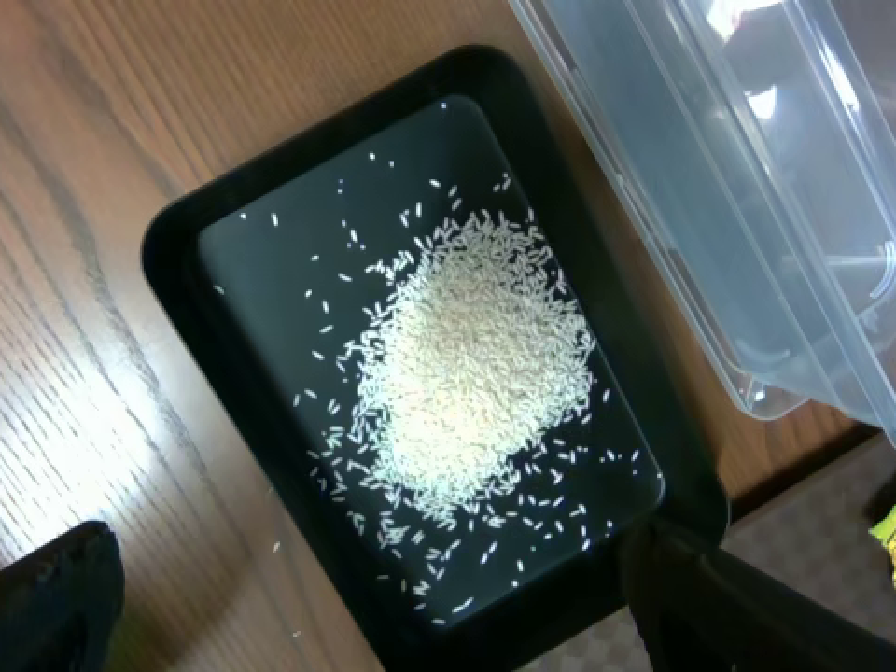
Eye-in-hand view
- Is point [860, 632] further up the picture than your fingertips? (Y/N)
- N
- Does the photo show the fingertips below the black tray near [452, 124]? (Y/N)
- Y
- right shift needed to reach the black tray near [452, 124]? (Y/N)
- Y
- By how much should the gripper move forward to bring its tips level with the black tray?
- 24.5 cm
